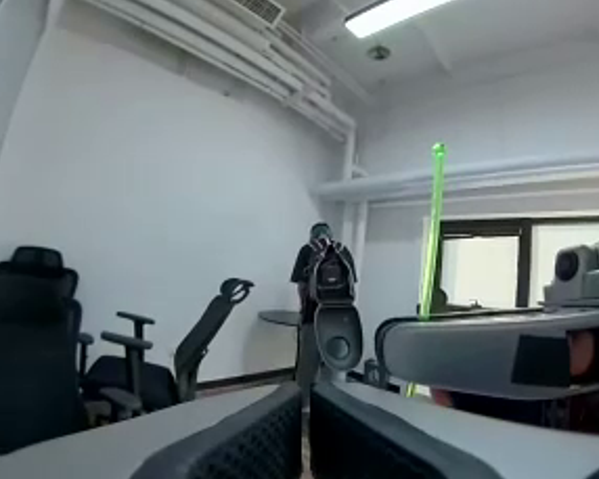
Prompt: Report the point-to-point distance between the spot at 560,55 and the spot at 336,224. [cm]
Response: about 282 cm

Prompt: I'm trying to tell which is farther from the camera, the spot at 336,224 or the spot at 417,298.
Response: the spot at 336,224

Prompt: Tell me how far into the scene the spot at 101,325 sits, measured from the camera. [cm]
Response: about 193 cm

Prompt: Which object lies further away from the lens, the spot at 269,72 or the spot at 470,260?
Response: the spot at 470,260

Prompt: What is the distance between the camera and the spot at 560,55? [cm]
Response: about 201 cm

